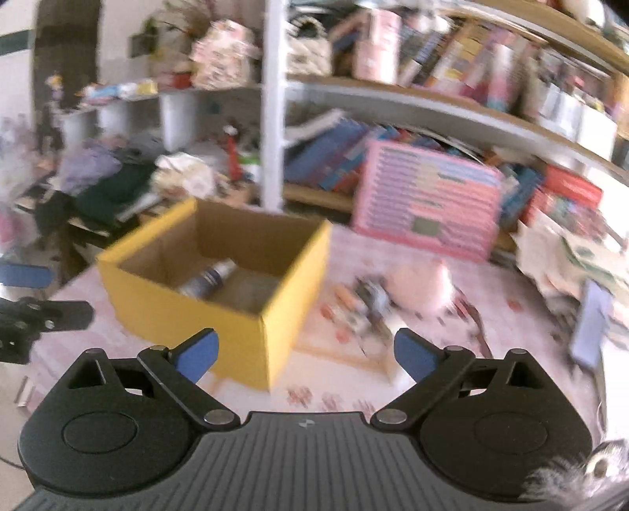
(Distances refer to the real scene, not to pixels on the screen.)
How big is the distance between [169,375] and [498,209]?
0.68 m

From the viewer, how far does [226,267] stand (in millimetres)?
465

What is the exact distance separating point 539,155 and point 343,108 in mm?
607

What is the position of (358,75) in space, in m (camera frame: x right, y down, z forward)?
(0.113, -0.384, 0.512)

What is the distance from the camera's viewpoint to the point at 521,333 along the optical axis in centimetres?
39.2

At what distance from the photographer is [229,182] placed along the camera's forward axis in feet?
2.41

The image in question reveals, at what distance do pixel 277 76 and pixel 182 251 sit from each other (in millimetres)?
421

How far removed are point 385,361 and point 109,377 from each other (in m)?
0.34

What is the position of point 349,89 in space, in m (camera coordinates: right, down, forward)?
(0.112, -0.423, 0.629)

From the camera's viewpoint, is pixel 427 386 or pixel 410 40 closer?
pixel 427 386

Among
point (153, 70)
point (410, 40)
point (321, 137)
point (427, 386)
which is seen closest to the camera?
point (427, 386)

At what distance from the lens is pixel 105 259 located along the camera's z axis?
0.31 metres

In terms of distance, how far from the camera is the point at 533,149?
0.60 meters

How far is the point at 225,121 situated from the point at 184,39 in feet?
1.19

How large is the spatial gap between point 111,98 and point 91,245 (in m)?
0.65

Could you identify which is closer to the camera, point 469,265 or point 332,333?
point 332,333

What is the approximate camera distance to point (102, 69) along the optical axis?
39.14 inches

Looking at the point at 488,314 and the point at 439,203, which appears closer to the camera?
the point at 488,314

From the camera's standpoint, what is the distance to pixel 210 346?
0.390ft

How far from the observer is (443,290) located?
1.267 feet

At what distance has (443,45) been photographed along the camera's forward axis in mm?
463

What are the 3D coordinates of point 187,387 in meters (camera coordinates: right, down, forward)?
(-0.030, 0.033, 0.067)

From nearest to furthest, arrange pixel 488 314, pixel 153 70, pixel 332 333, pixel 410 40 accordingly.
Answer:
pixel 332 333 → pixel 488 314 → pixel 410 40 → pixel 153 70
